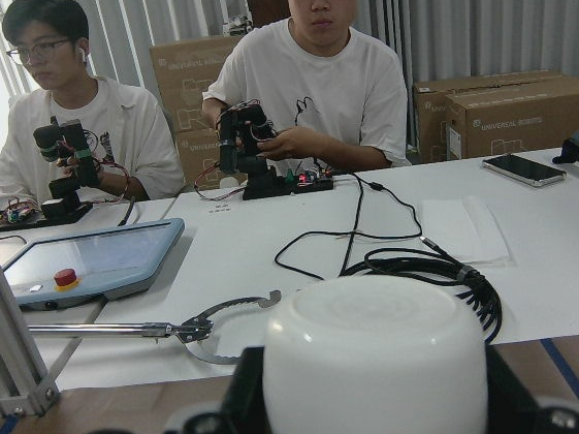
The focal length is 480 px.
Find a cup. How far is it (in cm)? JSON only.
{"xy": [375, 358], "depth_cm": 11.4}
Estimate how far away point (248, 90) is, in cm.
135.2
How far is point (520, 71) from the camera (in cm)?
317.1
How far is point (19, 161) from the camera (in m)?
1.35
